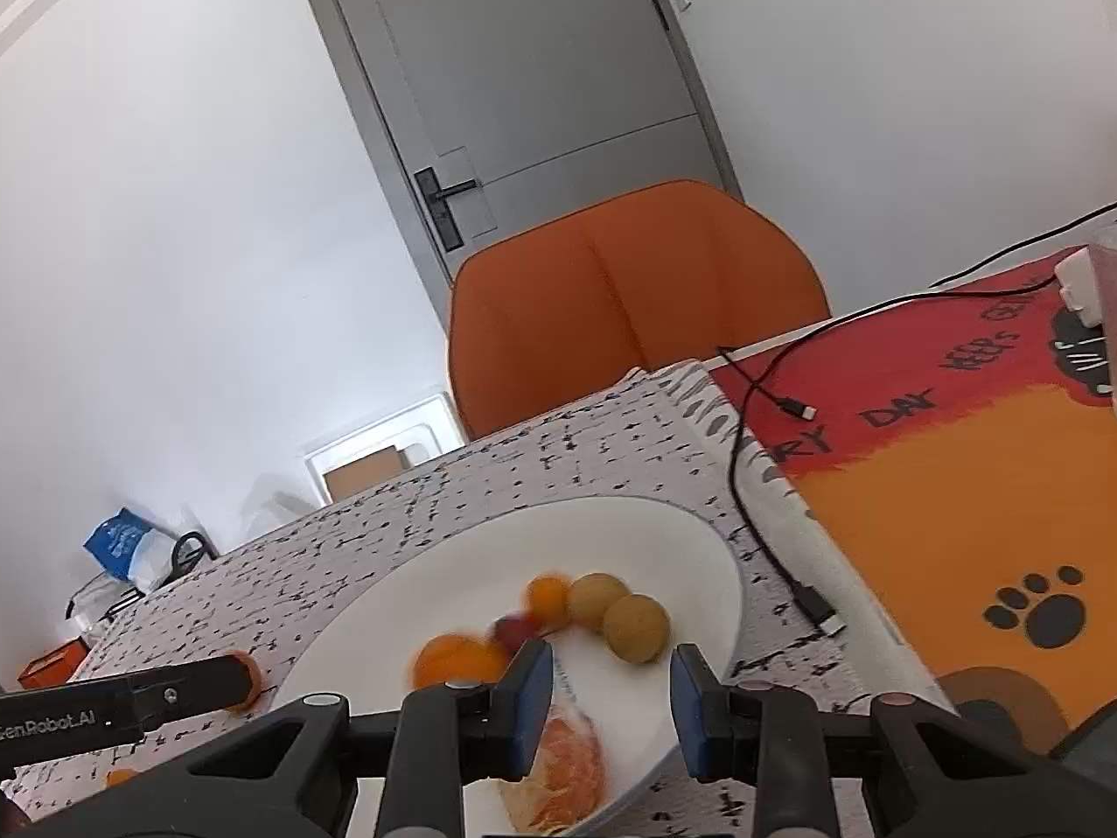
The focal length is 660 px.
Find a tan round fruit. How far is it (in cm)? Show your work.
Pixel: (635, 623)
Endpoints: (615, 603), (659, 654)
Apparent span = sqrt((659 - 615)^2 + (654 - 603)^2) = 67 px
Actual span: about 2.5 cm
Distance from the camera = focal length * actual span / apparent span = 660 * 2.5 / 67 = 24.6 cm
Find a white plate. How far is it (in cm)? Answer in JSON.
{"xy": [470, 579], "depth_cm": 31.1}
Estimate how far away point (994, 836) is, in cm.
5.1
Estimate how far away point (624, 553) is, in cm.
28.3
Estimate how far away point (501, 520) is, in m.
0.321
